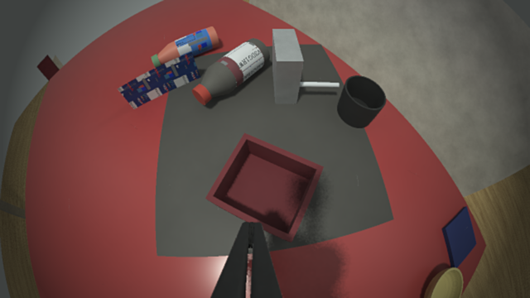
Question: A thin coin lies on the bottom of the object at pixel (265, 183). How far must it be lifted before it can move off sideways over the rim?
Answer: 1.5 in

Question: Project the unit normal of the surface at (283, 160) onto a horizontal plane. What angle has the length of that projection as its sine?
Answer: 89 deg

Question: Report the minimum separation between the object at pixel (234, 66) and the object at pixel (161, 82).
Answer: 1.4 in

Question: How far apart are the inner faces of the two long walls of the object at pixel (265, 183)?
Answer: 2.8 in

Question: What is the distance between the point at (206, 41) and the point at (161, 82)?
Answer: 4.8 in

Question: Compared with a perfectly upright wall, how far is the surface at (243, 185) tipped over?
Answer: 90 deg

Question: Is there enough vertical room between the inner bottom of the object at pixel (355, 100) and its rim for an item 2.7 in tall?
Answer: Nope

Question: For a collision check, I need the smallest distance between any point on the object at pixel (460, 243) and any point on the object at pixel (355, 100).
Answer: 8.3 in

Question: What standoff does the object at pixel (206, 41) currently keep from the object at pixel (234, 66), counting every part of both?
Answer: 2.7 in

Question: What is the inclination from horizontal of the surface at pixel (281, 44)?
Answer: 0 deg

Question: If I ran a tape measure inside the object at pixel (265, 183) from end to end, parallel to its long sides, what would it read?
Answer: 3.3 in

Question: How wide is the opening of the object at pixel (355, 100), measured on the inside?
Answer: 2.4 in

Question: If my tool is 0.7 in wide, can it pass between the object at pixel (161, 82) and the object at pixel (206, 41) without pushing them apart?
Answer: Yep

